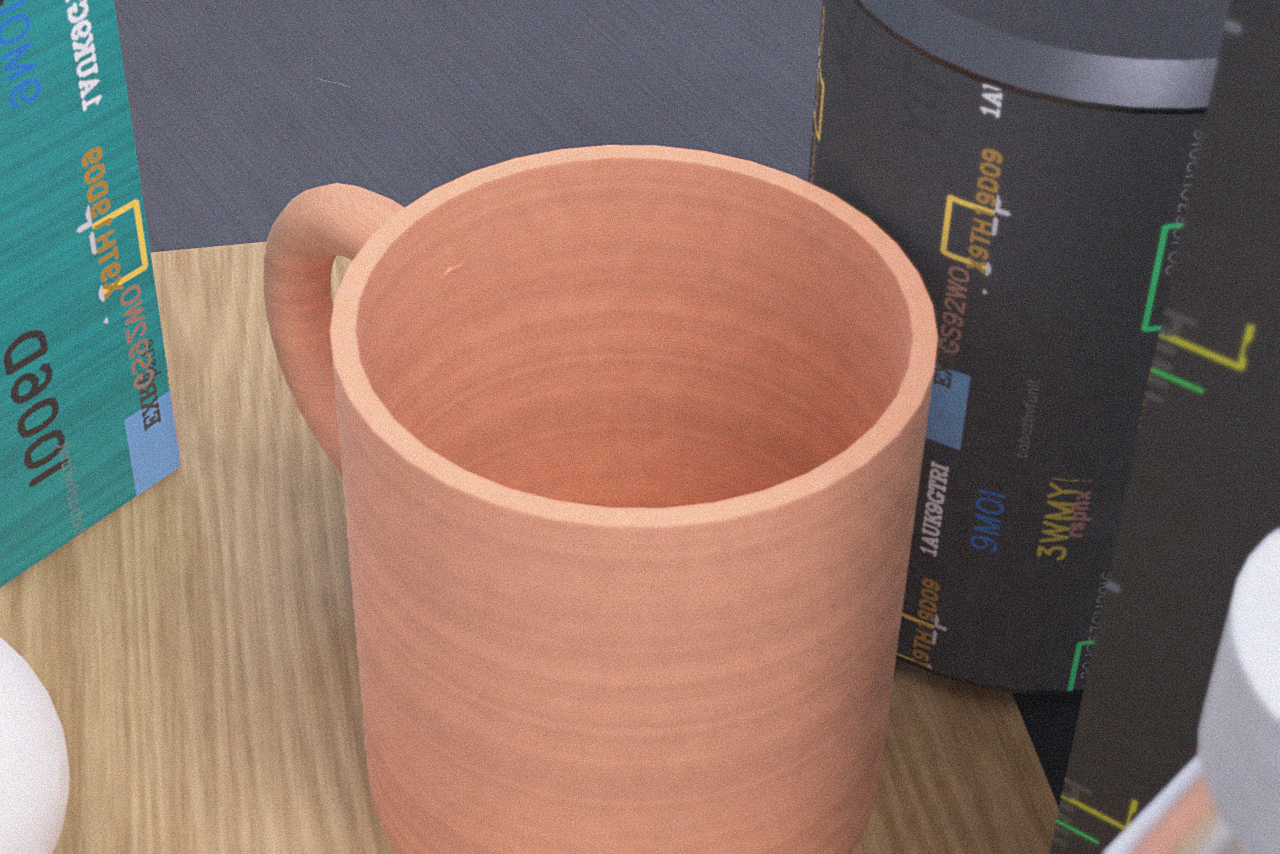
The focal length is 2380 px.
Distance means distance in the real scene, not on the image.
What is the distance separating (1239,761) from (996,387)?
15.3 cm

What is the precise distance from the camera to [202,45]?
48.1 centimetres

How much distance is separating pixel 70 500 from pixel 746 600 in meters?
0.137

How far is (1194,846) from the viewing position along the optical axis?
17.2 cm

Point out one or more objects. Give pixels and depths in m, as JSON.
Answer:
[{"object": "mug", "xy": [615, 398], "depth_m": 0.344}]

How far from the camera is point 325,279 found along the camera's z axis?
1.128 ft

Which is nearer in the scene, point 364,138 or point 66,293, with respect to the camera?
point 66,293

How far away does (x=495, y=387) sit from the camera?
33.5 cm

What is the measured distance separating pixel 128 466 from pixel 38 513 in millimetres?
18

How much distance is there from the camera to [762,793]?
29.9 centimetres

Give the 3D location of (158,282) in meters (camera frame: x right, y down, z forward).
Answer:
(-0.085, -0.026, 0.422)

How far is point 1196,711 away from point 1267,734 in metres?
0.094

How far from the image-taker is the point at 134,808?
33.3 centimetres

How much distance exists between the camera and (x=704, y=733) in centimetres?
28.7

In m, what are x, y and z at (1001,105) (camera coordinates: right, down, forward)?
(0.043, -0.038, 0.285)

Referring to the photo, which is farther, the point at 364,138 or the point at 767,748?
the point at 364,138

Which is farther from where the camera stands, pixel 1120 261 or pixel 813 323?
pixel 813 323

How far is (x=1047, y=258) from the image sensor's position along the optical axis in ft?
0.971
